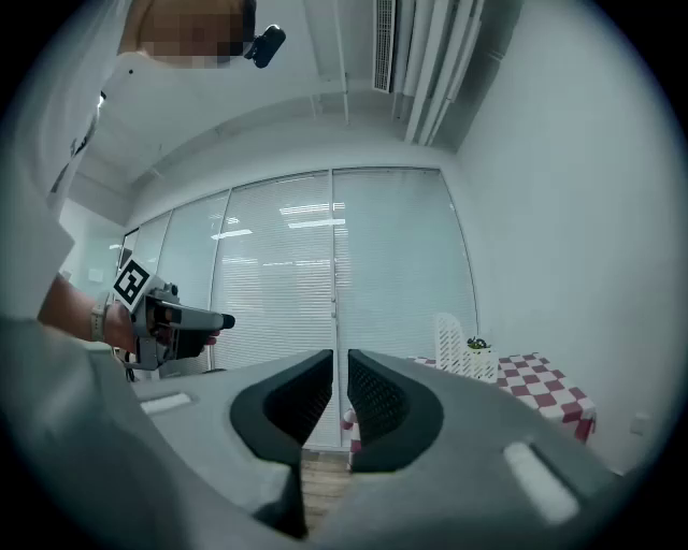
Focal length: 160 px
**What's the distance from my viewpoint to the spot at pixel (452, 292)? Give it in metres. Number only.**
1.096

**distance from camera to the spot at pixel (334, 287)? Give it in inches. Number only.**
45.9

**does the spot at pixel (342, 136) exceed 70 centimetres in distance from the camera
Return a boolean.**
true

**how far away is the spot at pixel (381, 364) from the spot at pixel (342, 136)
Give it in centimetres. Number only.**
203.7

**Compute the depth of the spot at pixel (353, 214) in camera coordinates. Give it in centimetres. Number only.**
129.0

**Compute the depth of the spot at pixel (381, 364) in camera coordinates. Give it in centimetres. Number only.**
7.7

